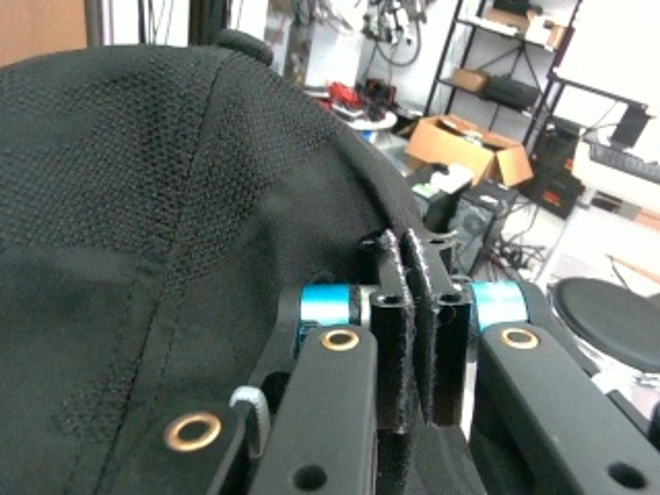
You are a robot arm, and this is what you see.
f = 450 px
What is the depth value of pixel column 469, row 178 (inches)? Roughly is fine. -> It's 67 in away.
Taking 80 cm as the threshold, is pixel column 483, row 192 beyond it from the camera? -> yep
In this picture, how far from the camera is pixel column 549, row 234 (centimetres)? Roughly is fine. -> It's about 233 cm away.
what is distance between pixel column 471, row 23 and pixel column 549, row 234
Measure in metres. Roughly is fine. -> roughly 1.48 m
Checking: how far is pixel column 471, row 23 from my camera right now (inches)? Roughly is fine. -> 111 in, roughly.
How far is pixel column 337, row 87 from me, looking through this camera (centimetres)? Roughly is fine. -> About 290 cm.
